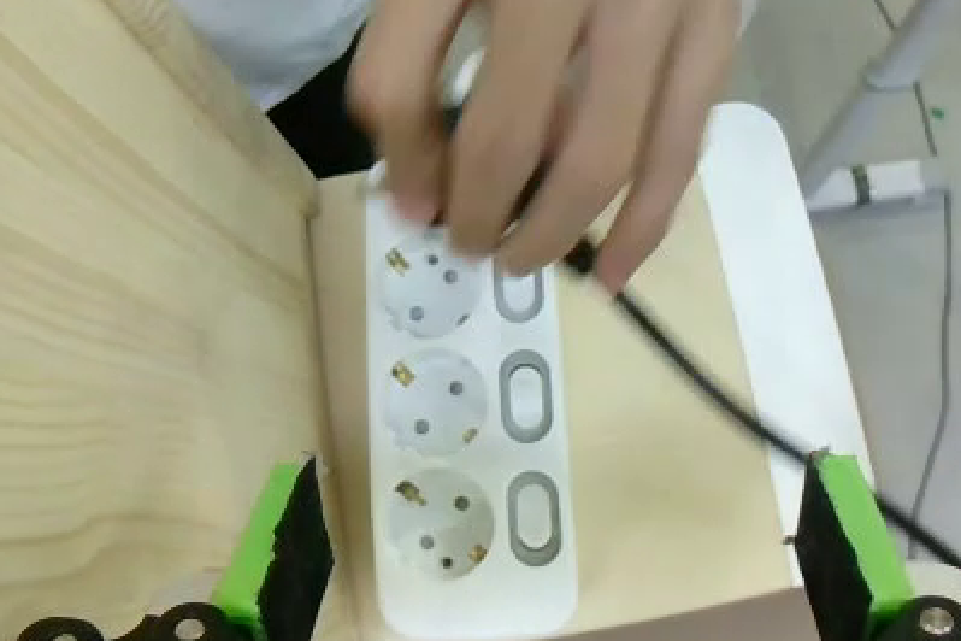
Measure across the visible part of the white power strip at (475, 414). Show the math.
Actual size ≈ 6.9 cm
Endpoints: (370, 419), (562, 410)
Size in pixels = √((562 - 370)² + (419 - 410)²) = 192 px
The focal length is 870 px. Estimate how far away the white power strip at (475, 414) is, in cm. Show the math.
Distance from the camera = focal length · actual size / size in pixels = 870 · 6.9 / 192 = 31.3 cm
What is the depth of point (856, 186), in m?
1.346
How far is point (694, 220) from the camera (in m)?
0.348
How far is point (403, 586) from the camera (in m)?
0.275
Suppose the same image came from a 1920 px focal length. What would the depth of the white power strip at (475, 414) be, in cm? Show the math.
Distance from the camera = focal length · actual size / size in pixels = 1920 · 6.9 / 192 = 69.0 cm
